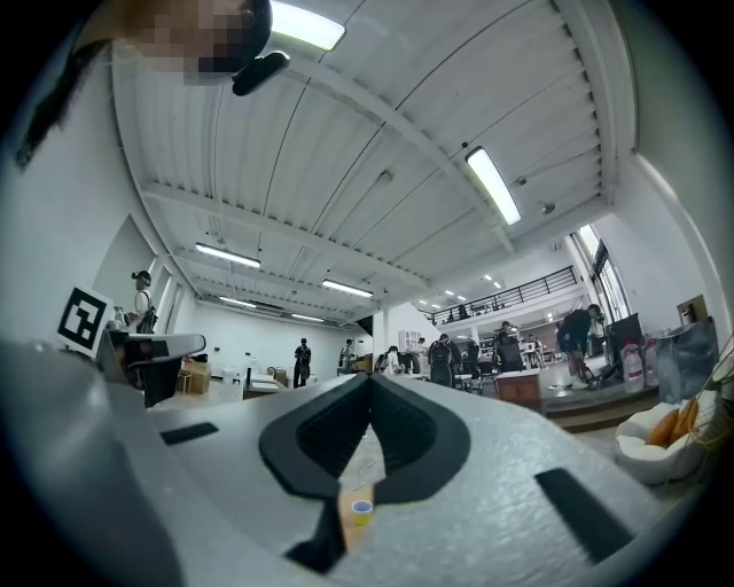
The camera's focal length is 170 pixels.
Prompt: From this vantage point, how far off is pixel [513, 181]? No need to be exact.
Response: 151cm

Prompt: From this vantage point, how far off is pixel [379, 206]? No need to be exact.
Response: 207cm

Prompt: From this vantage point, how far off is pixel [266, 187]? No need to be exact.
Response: 173cm

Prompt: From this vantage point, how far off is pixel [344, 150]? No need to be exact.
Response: 141cm

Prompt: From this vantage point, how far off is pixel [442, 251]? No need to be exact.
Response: 288cm

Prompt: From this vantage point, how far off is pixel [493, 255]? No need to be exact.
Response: 271cm

